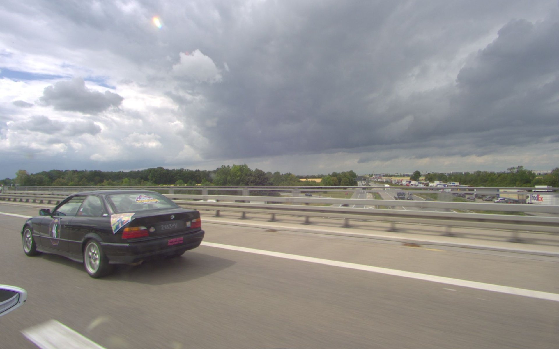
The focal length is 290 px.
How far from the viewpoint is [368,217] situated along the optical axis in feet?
26.0

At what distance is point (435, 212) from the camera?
824 cm

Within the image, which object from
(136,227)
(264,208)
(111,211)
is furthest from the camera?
(264,208)

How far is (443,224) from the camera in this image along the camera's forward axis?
275 inches

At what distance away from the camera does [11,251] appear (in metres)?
6.23

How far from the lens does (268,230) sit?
8898 mm

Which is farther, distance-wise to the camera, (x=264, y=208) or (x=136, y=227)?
(x=264, y=208)

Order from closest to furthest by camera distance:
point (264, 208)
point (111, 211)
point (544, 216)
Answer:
point (111, 211)
point (544, 216)
point (264, 208)

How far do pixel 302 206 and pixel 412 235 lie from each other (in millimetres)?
3252

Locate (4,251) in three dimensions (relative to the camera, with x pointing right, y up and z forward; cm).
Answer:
(-605, -151, 629)

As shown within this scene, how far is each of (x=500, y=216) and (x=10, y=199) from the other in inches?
1284

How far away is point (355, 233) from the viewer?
7768mm

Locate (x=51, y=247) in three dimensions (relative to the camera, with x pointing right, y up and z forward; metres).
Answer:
(-4.32, -1.24, 5.42)

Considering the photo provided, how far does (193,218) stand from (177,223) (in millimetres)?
272

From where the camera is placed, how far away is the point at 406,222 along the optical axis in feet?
24.4

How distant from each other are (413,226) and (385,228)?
2.94 ft

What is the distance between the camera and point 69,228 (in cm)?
491

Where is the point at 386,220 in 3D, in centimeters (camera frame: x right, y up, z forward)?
(286, -107, 768)

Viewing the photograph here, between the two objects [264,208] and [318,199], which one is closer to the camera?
[318,199]

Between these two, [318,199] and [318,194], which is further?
[318,194]

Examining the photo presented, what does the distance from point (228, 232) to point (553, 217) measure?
8269 millimetres

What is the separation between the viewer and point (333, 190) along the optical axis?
32.4 ft

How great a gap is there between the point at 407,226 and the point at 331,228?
2.21m
